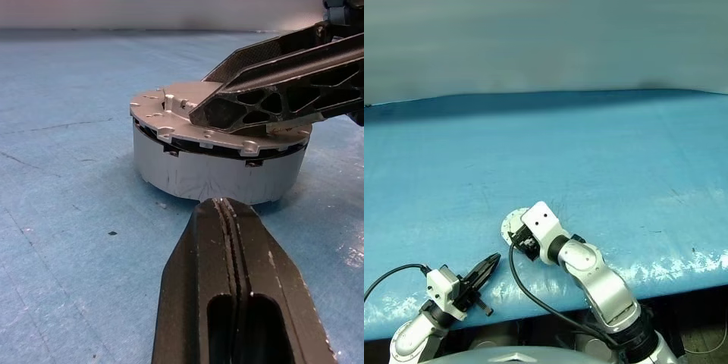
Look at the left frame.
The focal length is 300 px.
What depth does the camera see the motor housing at (x=216, y=171) at, in mm? A rough figure will do.
133
between the spot at (x=162, y=108) and the spot at (x=234, y=347) which is further from camera
spot at (x=162, y=108)
please estimate depth for the spot at (x=256, y=76)
Use mm. A rough figure will do.
112
Where along the depth axis is the spot at (x=246, y=184), counting from the camera, in mm? A rough figure will do.
137
What distance separates the spot at (x=186, y=51) from the camera, in mm? A rough figure will do.
503
